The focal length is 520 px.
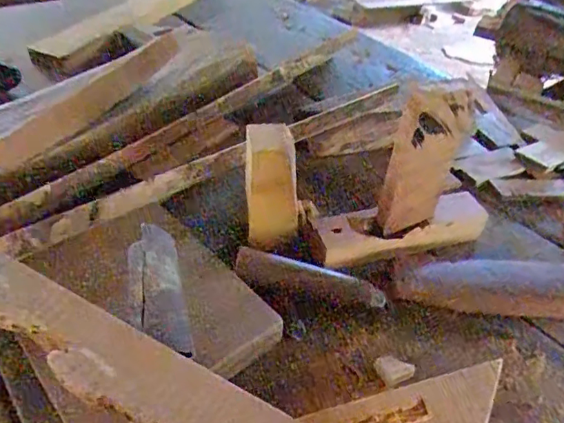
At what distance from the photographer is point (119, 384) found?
1.077ft

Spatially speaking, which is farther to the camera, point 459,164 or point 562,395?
point 459,164

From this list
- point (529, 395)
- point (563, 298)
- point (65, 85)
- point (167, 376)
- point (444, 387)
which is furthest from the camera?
point (65, 85)

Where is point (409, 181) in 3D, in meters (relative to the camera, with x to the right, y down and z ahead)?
(0.120, -0.028, 0.494)

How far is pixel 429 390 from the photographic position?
375 mm

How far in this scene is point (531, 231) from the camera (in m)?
0.56

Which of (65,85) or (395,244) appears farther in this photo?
(65,85)

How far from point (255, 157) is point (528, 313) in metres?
0.29

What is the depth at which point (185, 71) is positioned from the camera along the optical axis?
68.6cm

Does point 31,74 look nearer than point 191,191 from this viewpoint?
No

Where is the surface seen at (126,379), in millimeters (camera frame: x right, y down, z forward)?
(-98, 106, 330)

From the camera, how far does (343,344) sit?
456 mm

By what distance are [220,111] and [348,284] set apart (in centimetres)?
35.8

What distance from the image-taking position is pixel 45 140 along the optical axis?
54.9 centimetres

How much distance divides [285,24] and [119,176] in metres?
0.62

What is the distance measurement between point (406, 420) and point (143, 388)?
0.585ft

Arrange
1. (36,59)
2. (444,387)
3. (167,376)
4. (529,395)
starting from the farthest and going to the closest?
(36,59) > (529,395) > (444,387) > (167,376)

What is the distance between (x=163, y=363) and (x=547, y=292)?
0.37 meters

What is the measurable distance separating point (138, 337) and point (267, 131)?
203mm

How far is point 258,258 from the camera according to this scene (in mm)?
473

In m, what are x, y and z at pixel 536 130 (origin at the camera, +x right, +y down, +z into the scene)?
(0.372, -0.119, 0.769)

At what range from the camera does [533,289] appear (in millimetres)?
506

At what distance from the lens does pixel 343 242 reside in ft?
1.69
